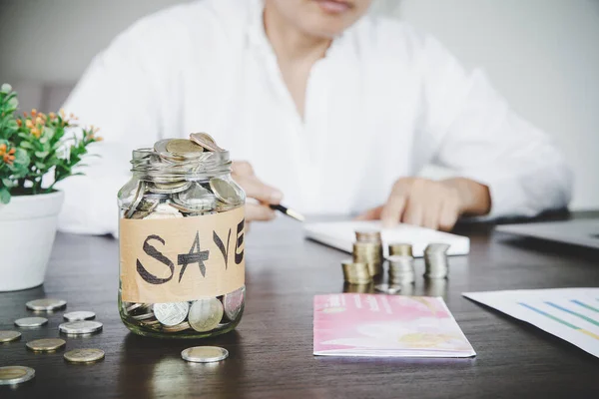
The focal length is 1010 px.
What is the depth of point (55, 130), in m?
0.69
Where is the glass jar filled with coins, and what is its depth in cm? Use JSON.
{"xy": [181, 241], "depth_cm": 57.8}
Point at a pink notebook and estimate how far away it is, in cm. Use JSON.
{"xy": [386, 327], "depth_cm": 61.6}
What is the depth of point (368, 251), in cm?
79.3
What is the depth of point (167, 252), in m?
0.58
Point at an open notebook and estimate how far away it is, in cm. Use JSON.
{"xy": [388, 235], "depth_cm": 95.2}
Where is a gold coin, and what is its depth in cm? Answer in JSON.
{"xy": [84, 355], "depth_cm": 56.1}
